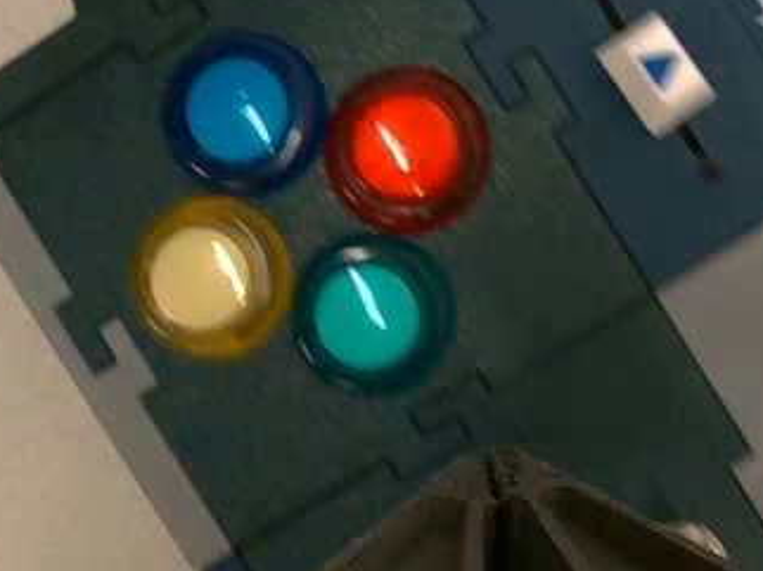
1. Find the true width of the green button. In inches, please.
That'd be about 0.8 inches.
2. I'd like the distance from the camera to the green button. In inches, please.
That's 7.7 inches.
